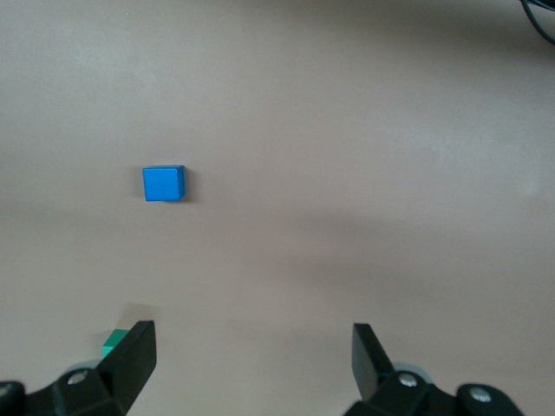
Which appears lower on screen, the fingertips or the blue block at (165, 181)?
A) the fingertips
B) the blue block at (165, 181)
A
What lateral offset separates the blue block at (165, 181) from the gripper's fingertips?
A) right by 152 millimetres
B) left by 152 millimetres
B
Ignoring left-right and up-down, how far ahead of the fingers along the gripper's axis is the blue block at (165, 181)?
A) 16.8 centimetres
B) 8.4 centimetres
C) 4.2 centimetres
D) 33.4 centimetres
D
